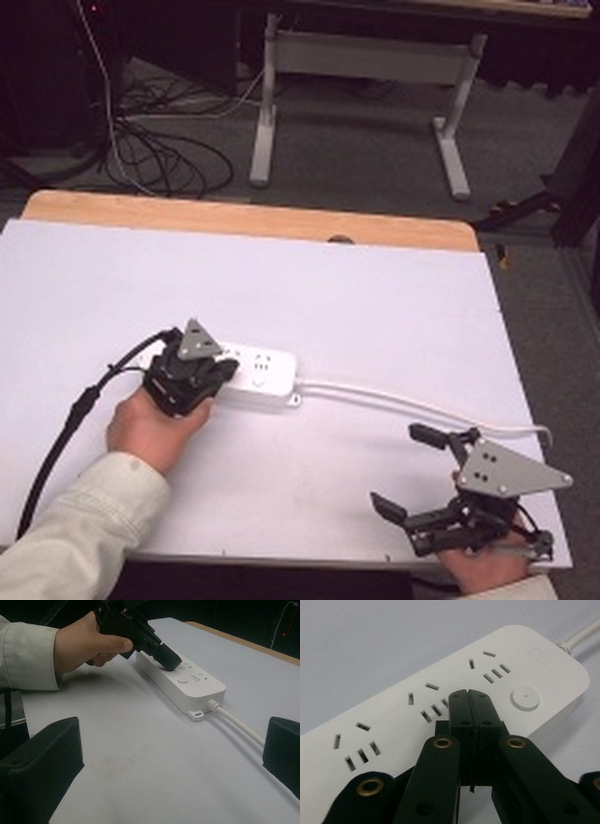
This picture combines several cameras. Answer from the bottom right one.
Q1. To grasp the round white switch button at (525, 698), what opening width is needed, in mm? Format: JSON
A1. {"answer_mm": 15}

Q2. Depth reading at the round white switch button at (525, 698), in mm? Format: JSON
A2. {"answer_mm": 115}

